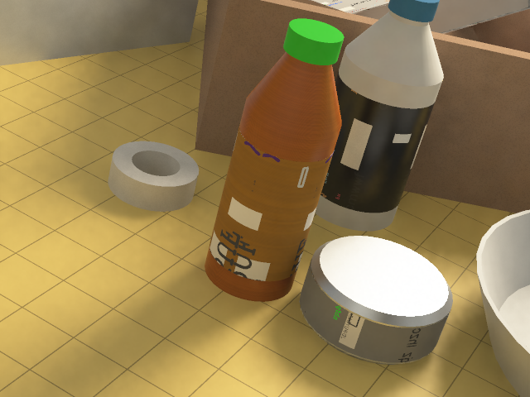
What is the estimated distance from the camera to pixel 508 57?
0.717m

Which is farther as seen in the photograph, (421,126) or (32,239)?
(421,126)

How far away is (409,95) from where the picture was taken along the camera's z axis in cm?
65.6

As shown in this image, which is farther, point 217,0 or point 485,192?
point 217,0

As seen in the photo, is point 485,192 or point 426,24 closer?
point 426,24

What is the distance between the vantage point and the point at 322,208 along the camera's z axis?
2.318 ft

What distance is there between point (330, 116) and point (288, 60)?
3.7cm

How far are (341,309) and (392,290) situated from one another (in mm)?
35

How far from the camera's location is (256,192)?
0.575m

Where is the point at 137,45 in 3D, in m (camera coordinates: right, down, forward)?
(-0.107, -0.129, 0.875)

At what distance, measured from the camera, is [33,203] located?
642 mm

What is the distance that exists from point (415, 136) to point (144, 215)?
0.183 metres

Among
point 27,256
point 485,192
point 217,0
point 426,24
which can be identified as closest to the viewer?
point 27,256

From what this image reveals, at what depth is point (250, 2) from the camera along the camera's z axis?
694 mm

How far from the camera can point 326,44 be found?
54.1 centimetres

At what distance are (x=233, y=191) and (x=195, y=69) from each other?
30.4 cm

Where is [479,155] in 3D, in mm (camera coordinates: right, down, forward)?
(155, -32, 756)

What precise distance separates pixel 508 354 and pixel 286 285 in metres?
0.132

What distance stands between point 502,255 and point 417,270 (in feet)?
0.266

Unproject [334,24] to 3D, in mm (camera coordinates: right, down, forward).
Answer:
(47, -117, 702)

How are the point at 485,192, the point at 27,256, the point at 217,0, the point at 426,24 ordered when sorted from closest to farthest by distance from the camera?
1. the point at 27,256
2. the point at 426,24
3. the point at 485,192
4. the point at 217,0

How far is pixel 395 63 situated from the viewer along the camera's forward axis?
65.1cm

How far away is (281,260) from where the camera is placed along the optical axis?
1.962 feet
